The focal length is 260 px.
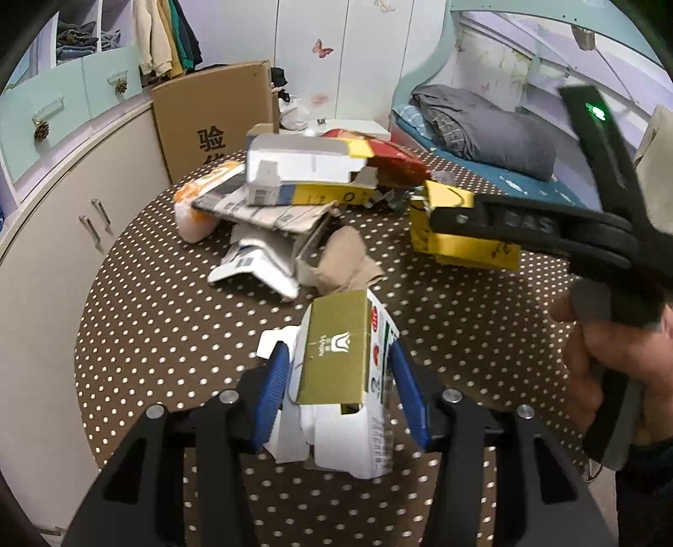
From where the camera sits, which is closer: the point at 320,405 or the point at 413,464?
the point at 320,405

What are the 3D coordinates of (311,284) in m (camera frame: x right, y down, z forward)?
(-0.019, 0.002, 0.182)

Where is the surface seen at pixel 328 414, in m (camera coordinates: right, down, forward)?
(-0.004, 0.047, 0.083)

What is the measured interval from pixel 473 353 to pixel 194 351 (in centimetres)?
19.8

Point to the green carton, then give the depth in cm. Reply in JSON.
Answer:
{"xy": [337, 354], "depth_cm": 9.6}

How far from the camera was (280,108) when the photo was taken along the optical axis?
1170 mm

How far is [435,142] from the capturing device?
120.2 cm

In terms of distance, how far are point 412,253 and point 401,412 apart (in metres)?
0.139

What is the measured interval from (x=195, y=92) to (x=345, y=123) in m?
1.007

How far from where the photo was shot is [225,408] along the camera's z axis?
0.065 meters

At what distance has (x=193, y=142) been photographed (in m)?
0.787

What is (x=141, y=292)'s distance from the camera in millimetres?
178

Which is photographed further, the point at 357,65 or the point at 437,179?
the point at 357,65

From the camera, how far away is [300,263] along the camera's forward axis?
0.177 meters

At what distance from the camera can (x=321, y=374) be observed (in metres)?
0.094

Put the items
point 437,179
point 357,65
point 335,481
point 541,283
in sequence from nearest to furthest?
point 335,481 → point 541,283 → point 437,179 → point 357,65

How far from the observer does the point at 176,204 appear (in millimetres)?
180

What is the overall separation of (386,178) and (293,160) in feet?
0.310
